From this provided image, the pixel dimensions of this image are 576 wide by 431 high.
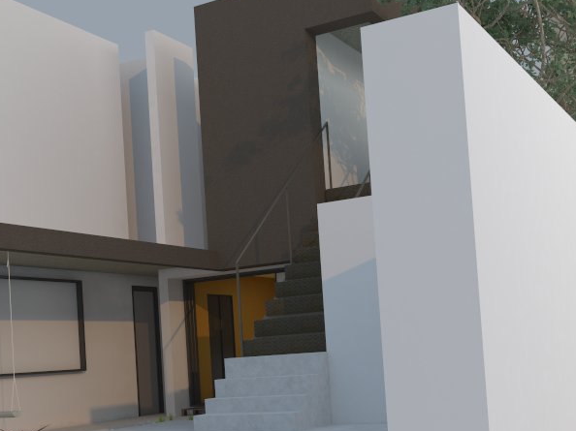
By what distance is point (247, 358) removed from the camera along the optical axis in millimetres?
8849

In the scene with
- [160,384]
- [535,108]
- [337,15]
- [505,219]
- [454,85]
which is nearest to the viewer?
[454,85]

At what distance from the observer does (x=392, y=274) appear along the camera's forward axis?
13.0ft

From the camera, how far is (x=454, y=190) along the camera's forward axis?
3.85 meters

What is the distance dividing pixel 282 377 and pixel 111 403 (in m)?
4.98

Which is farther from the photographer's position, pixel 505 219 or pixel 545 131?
pixel 545 131

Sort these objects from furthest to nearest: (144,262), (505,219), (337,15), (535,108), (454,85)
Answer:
(337,15), (144,262), (535,108), (505,219), (454,85)

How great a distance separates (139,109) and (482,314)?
11405 mm

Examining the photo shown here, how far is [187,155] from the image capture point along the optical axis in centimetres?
1368

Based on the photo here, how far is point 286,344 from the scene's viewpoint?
9.02 m

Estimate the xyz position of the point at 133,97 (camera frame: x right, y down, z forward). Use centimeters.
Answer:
(-253, -192, 1454)

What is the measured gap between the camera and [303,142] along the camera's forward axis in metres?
11.5

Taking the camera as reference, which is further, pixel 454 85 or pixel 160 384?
pixel 160 384

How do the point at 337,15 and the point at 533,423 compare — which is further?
the point at 337,15

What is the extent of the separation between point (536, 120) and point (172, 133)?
8.97 m

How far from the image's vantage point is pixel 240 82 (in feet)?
39.7

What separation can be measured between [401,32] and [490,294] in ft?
4.21

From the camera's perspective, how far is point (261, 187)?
38.5ft

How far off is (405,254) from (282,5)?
8498 mm

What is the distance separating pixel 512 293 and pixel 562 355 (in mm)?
1076

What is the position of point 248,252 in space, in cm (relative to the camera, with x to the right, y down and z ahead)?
(-53, 51, 1173)

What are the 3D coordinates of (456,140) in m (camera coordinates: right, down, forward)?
(0.76, -0.33, 3.87)

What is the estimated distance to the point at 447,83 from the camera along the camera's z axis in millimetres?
3926
